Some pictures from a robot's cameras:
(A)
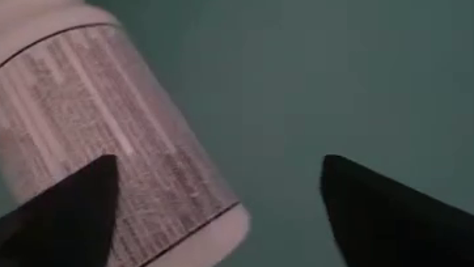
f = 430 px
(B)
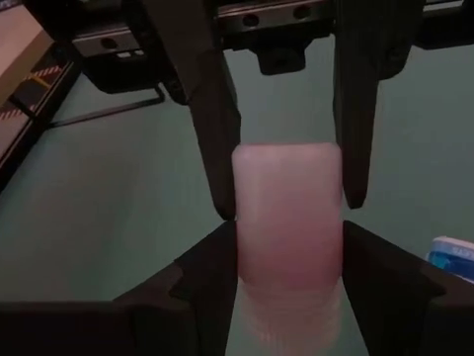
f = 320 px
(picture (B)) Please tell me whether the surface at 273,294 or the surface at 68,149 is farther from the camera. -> surface at 68,149
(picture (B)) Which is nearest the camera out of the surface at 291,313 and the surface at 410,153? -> surface at 291,313
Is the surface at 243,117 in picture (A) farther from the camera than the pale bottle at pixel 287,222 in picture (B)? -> yes
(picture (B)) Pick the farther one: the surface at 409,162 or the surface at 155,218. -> surface at 155,218
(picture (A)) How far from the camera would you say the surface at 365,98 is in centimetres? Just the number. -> 20.1
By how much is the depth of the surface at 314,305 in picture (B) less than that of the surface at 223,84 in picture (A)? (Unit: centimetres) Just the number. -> 10.3
